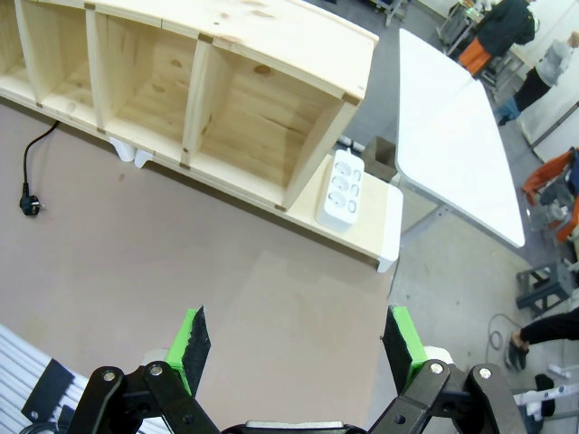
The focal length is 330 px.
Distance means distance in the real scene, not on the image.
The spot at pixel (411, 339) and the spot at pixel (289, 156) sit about 57 cm from each other.
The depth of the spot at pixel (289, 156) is 65 cm.
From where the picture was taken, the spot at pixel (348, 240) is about 62 cm away.
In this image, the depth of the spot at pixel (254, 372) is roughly 50 cm.
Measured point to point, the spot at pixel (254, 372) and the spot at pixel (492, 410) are 49 cm apart.
